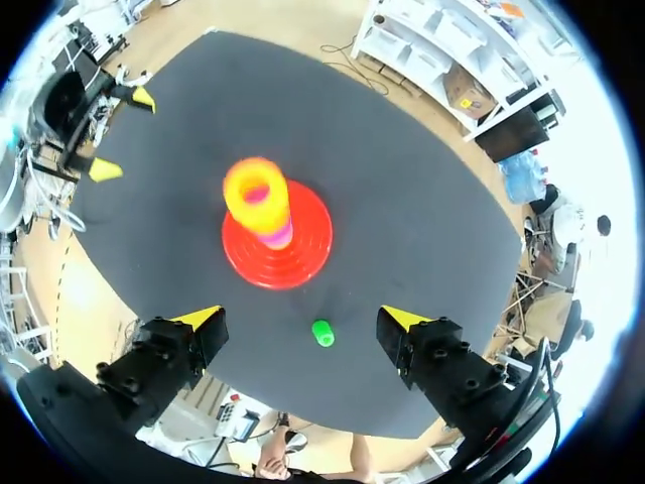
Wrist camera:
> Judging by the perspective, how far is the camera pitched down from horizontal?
80 deg.
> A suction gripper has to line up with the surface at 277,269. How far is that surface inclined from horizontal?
2 deg.
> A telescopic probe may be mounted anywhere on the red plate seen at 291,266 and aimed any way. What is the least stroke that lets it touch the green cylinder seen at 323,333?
0.069 m.
